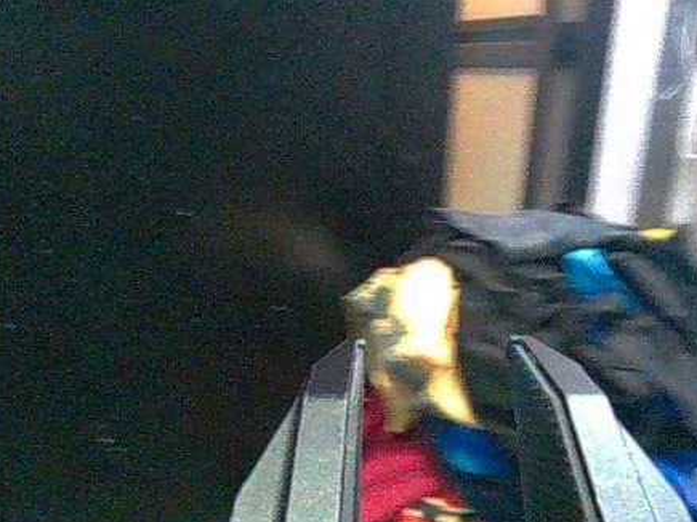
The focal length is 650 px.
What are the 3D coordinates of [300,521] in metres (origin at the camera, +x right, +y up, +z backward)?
(-0.005, -0.028, -0.070)

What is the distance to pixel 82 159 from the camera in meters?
0.438

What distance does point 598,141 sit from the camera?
1272 mm

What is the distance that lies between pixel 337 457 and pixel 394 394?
1.430 feet

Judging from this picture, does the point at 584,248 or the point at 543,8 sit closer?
the point at 584,248

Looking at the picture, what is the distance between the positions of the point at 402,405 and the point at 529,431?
1.364ft

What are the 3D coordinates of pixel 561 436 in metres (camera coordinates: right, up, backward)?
(0.028, -0.023, -0.082)

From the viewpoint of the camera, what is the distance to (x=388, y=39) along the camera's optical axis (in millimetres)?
618

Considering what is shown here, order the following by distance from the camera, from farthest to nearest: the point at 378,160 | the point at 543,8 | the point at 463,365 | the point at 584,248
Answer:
the point at 543,8 → the point at 378,160 → the point at 584,248 → the point at 463,365

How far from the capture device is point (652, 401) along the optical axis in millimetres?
420

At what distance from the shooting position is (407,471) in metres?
0.491

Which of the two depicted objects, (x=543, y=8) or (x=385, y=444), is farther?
(x=543, y=8)

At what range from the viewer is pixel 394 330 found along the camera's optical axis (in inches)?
19.11

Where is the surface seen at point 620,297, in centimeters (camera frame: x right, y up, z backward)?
(20.2, -2.7, -47.3)

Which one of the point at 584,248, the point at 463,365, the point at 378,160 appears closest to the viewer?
the point at 463,365

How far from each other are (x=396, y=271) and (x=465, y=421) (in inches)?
6.19

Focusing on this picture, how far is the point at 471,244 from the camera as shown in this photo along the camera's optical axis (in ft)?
1.683

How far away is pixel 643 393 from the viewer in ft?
1.357

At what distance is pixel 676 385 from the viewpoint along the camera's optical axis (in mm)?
420

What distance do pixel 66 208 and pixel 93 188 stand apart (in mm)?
23

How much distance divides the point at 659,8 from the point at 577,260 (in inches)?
42.36
